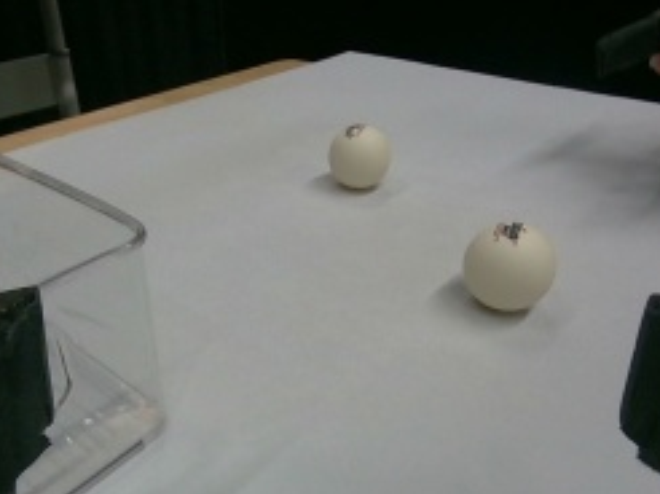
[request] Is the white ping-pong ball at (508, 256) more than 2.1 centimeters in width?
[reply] Yes
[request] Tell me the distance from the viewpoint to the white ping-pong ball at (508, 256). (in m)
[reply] 0.246 meters or so.
